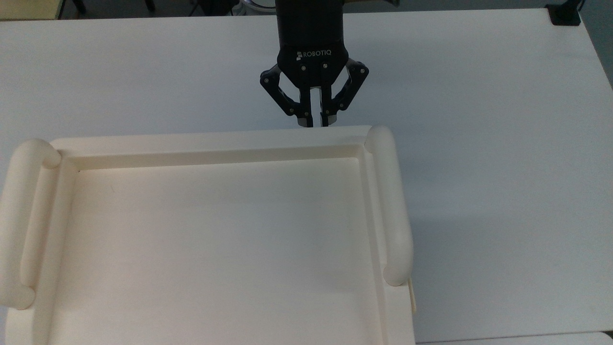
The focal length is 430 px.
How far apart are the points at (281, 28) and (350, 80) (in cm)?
10.2
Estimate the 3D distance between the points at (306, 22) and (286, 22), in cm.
2.4
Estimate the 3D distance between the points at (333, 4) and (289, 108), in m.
0.128
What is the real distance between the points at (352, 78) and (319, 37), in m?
0.072
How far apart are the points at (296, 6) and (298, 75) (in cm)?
8.0
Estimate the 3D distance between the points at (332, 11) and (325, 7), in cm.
1.0
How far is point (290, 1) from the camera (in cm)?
49.0
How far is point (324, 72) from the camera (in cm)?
49.4
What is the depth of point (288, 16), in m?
0.457
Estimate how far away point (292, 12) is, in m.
0.451
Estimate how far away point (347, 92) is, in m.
0.513
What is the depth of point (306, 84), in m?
0.500
